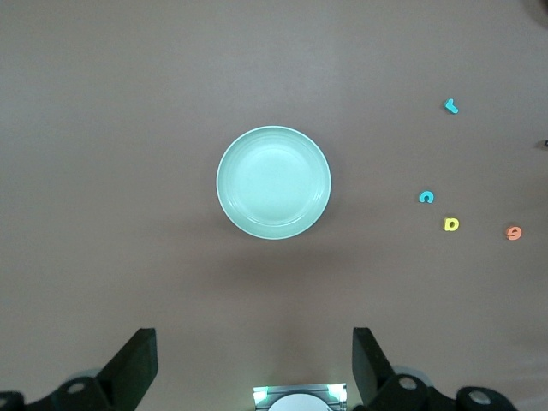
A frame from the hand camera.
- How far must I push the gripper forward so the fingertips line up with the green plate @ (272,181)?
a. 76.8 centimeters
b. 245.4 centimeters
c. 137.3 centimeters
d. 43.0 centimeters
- d
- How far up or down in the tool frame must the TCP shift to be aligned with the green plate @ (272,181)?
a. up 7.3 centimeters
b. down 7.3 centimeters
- a
